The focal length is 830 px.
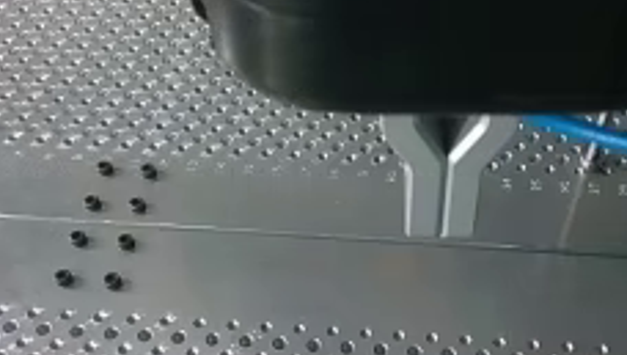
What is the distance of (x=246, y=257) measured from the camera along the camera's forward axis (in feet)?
1.76

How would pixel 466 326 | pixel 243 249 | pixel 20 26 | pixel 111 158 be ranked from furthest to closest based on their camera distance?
pixel 20 26 → pixel 111 158 → pixel 243 249 → pixel 466 326

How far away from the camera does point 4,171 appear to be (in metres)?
0.59

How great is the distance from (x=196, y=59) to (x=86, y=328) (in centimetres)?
24.2

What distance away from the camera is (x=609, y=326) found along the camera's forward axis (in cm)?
49.3

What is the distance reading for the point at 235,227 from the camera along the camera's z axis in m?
0.55

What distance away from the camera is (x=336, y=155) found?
59.1cm

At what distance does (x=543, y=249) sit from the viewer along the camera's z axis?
53.2cm

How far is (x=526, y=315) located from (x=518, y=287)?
2.0cm

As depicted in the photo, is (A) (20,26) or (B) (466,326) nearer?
(B) (466,326)

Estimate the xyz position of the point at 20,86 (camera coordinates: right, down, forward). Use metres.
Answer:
(-0.219, -0.068, 0.649)

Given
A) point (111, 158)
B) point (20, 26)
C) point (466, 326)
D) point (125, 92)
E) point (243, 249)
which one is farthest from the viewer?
point (20, 26)

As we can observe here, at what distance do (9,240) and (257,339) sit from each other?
17.9 centimetres

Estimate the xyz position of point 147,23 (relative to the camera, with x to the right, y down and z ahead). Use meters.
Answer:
(-0.134, -0.125, 0.693)

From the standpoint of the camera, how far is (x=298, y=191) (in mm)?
571

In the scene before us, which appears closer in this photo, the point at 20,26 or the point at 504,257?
the point at 504,257

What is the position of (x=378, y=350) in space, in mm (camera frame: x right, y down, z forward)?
(38, 103, 493)

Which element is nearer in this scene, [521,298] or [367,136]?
[521,298]

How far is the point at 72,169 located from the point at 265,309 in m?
0.18

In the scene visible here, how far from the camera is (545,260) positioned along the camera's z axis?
1.726 ft

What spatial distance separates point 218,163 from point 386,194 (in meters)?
0.12

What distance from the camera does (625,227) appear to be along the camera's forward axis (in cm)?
54.0

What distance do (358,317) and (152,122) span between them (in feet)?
0.73
